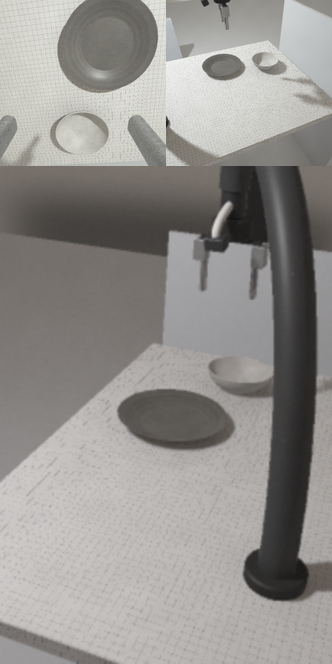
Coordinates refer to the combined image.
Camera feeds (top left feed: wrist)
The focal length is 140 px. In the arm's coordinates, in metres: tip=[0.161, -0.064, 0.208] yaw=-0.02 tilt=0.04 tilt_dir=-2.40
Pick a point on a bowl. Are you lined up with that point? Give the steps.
Bowl: pixel (82, 132)
Where the gripper would land: (75, 58)
Error right in the picture ~ 0.024 m
Error up in the picture ~ -0.240 m
Picture right, in the arm's axes = (cos(yaw), sin(yaw)) = (cos(-0.02), sin(-0.02)) = (1.000, -0.020)
Picture up, in the arm's axes = (-sin(yaw), cos(yaw)) = (0.020, 1.000)
Move = error right * picture right + error up * picture up = 0.024 * (1.000, -0.020) + (-0.240) * (0.020, 1.000) = (0.019, -0.240) m
Target = tip + move = (0.161, -0.064) + (0.019, -0.240) = (0.180, -0.304) m
Length of the move = sqrt(0.019**2 + (-0.240)**2) = 0.241 m
Lined up (within 0.02 m)? 0.241 >= 0.02, so no
